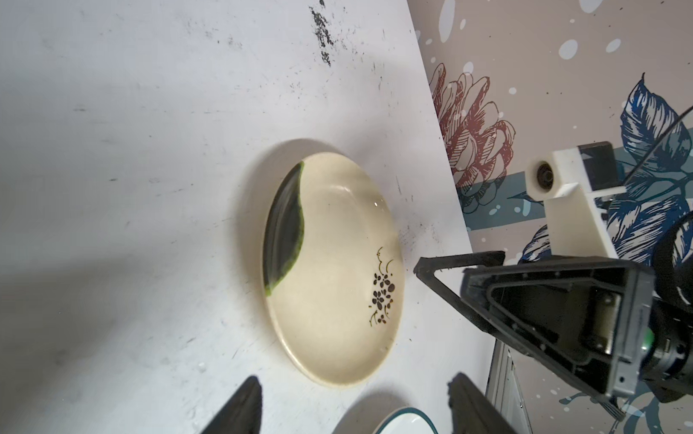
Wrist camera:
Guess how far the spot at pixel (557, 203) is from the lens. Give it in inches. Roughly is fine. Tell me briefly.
Maybe 8 in.

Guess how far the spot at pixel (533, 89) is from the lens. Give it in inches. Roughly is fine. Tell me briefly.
Maybe 18 in.

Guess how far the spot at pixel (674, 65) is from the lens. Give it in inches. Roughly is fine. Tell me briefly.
Maybe 14 in.

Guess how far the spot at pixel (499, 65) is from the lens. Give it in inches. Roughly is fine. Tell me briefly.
Maybe 19 in.

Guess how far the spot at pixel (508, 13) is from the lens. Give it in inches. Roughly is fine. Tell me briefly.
Maybe 18 in.

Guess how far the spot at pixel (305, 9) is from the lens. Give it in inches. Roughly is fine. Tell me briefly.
Maybe 10 in.

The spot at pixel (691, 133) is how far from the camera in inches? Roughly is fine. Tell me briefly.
15 in.

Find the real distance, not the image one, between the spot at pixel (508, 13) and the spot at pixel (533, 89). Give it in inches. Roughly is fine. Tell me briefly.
roughly 5 in

